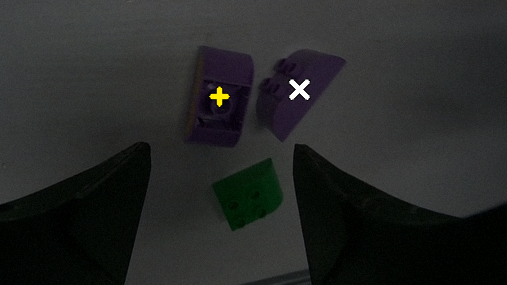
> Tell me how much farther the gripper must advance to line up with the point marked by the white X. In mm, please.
Approx. 55 millimetres.
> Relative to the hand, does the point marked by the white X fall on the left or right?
The point marked by the white X? right.
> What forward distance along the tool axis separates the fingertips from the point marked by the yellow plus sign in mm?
About 50 millimetres along the axis.
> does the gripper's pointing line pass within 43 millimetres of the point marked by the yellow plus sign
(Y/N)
Y.
